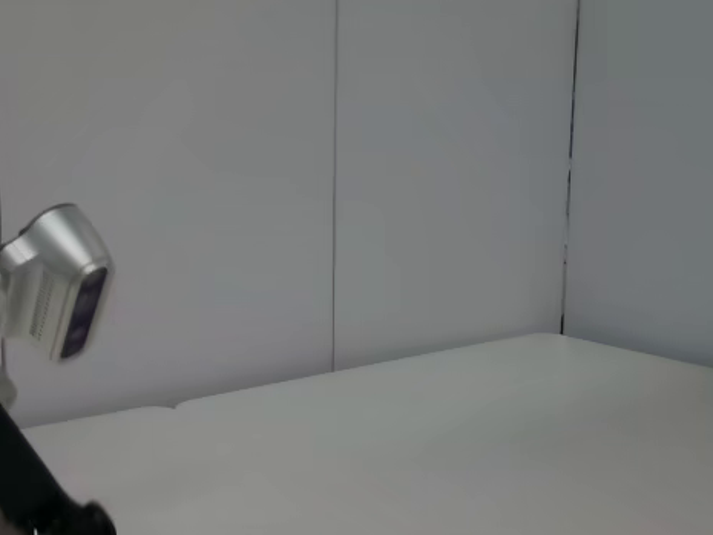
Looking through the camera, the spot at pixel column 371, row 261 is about 109.4 cm away.
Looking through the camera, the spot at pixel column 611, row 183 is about 120.3 cm away.
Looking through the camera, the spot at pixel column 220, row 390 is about 99.8 cm away.
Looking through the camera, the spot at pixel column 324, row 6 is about 100.1 cm away.
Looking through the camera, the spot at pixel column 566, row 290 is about 127.9 cm away.
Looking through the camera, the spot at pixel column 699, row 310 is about 111.6 cm away.
